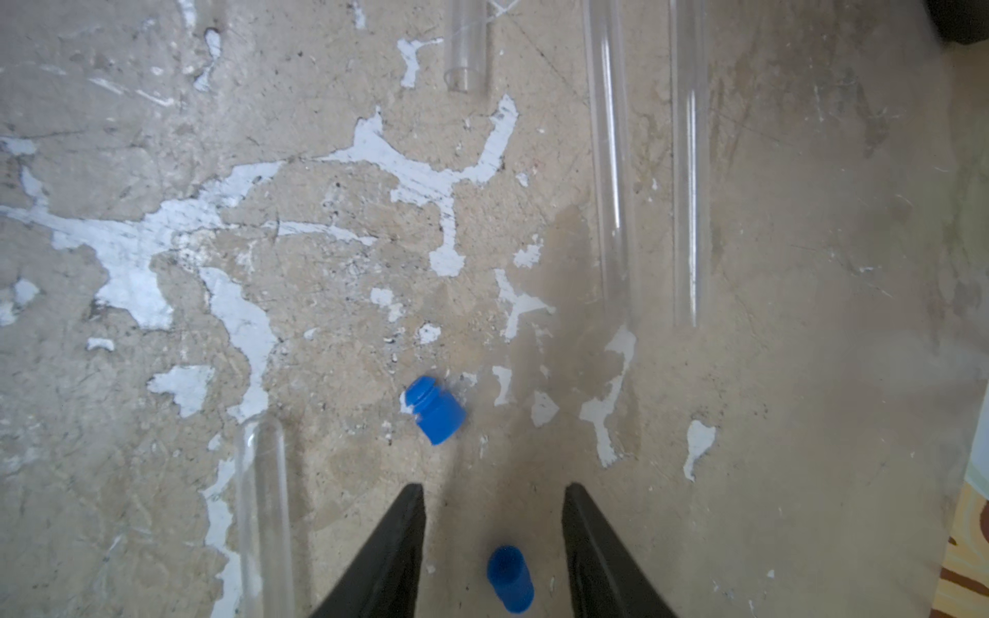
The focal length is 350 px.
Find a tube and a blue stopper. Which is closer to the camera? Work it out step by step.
Tube: pixel (262, 485), depth ≈ 11.4 cm
Blue stopper: pixel (510, 578), depth ≈ 14.0 cm
Compare the depths: 11.4 < 14.0
Answer: tube
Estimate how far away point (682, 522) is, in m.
0.186
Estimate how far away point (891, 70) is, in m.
0.223
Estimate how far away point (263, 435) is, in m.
0.113
